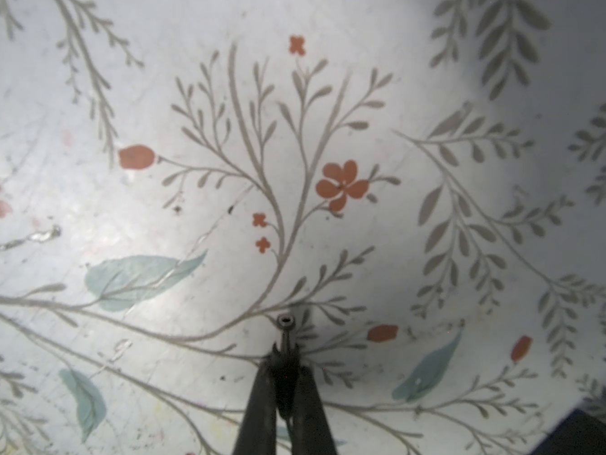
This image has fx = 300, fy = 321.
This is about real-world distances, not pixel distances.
What's the as-the-crow-flies distance from the spot at pixel (400,414) to the spot at pixel (171,403)?
7.8 cm
How far does the spot at pixel (124,447) lie from the point of view of this shot?
10.1 cm
How far away does the spot at pixel (400,414) sit from the point where this was shot?
11.3 cm
For this image, determine the depth of the spot at pixel (288,1).
6.4 cm
Let me know the depth of the spot at pixel (171,403).
9.8 cm
The spot at pixel (291,55) — depth?
6.8 cm
I need the actual distance from the spot at pixel (124,447) to the spot at pixel (288,1), not the on-screen one.
13.2 cm
Quick one: depth of the spot at pixel (395,88)?
7.3 cm
